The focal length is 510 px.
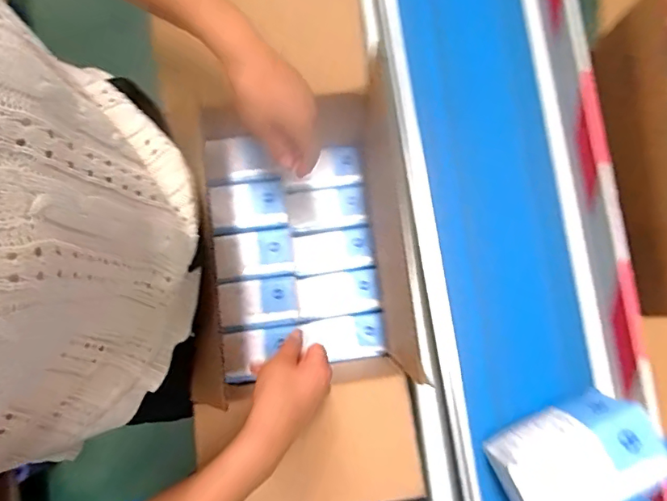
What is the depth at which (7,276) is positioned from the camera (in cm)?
20.8

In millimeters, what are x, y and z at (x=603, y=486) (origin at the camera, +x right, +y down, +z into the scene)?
(213, 186, 405)

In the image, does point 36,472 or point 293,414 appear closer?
point 293,414

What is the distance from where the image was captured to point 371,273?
0.748 meters

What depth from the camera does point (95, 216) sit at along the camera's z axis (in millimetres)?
270

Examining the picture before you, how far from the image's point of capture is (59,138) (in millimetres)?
247

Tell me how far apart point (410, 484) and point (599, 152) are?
0.374 meters

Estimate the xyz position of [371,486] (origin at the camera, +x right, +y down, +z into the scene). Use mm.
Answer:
(39, 246, 536)

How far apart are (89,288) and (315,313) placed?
0.501 metres

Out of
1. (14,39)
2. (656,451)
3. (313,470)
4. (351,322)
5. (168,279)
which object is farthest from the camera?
(351,322)

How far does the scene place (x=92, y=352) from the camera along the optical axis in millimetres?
327

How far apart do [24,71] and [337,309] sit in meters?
0.565

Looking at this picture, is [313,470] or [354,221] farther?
[354,221]

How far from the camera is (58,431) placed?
37.7 cm

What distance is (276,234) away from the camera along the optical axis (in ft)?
2.203

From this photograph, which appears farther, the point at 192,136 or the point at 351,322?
the point at 351,322

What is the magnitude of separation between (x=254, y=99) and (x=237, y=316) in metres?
0.309

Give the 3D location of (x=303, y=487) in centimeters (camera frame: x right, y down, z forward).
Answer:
(-3.2, 24.9, 53.9)

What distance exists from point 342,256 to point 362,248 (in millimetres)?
32

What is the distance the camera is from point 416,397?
0.542 m

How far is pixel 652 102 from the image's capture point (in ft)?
1.588

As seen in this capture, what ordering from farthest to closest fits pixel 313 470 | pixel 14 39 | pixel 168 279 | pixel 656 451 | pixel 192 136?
pixel 313 470, pixel 192 136, pixel 656 451, pixel 168 279, pixel 14 39

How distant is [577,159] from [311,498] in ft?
1.429
